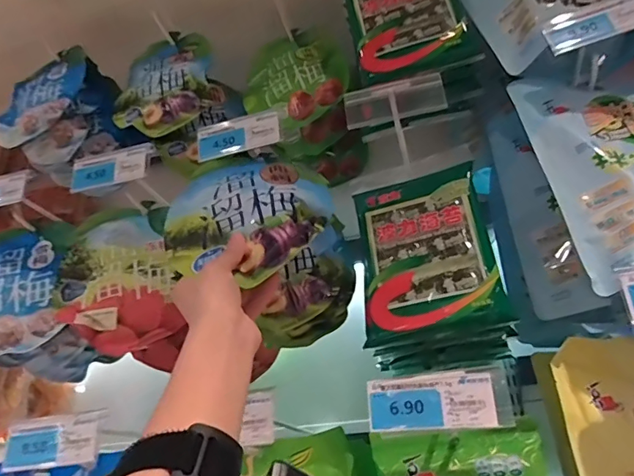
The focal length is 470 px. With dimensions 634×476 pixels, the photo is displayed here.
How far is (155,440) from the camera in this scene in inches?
8.68

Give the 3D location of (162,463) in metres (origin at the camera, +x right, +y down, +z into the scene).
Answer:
(-0.068, 0.099, 0.208)

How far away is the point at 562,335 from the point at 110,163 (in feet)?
1.906

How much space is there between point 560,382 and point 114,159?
1.716ft

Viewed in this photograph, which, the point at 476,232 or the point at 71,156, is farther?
the point at 71,156

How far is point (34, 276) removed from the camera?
0.593 meters

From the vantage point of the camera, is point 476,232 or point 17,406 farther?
point 17,406

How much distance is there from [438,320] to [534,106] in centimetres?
24.0

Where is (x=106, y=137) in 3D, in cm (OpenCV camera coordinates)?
(-33.4, -16.0, 75.6)

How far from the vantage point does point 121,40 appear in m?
0.900

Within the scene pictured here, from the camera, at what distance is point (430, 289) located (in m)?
0.466

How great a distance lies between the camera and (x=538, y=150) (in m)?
0.450

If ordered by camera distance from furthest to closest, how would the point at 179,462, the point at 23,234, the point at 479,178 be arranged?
the point at 479,178, the point at 23,234, the point at 179,462

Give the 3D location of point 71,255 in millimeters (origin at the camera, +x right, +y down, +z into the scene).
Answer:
(-287, 20, 558)

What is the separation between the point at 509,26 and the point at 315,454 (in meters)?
0.508

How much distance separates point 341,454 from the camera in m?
0.463

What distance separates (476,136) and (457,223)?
255mm

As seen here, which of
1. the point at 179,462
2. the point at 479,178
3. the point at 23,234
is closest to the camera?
the point at 179,462

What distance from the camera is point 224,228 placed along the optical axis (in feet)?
1.416

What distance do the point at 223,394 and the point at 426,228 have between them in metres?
0.308

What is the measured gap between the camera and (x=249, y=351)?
0.317 metres

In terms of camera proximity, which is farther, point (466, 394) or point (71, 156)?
point (71, 156)

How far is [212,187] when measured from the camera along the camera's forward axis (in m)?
0.468
